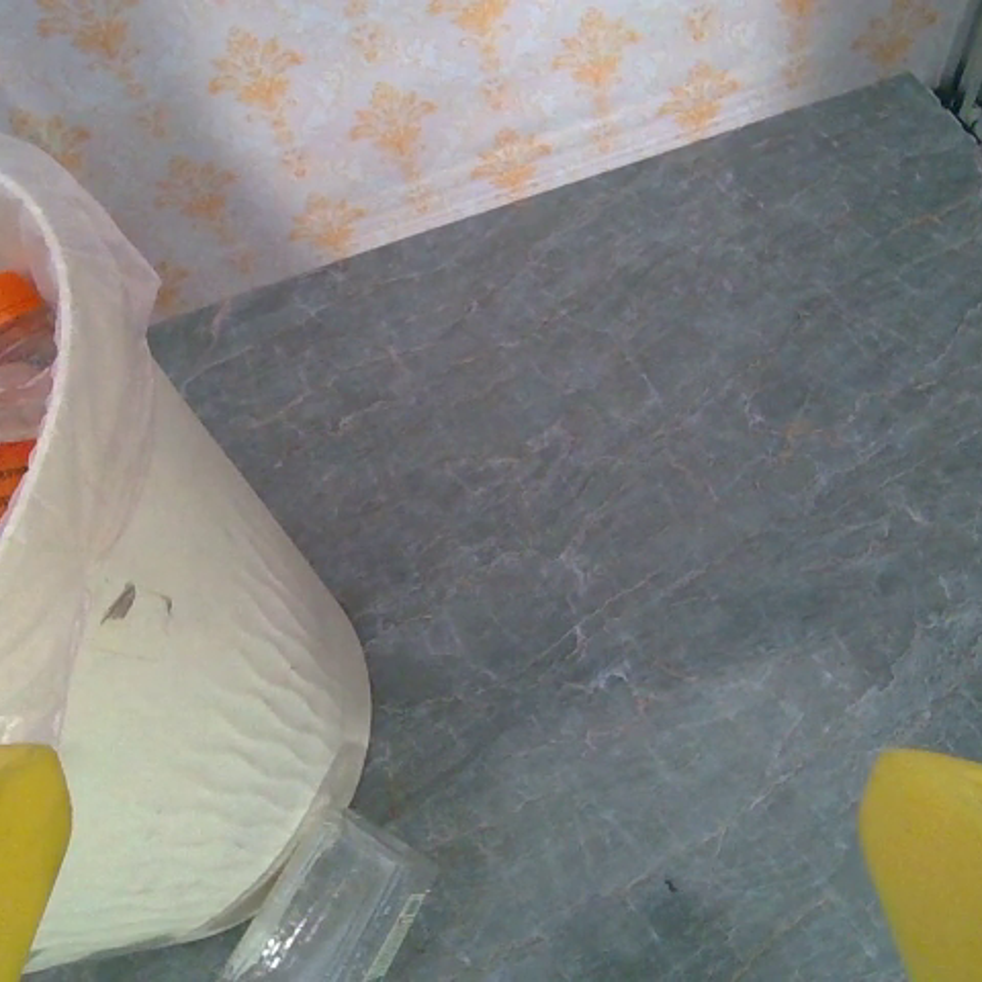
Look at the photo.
[INFO] TCP lateral offset to the bin at (148, 696): Left: 4 in
[INFO] jaw tips to the bin at (148, 696) forward along the gripper's axis: 4 in
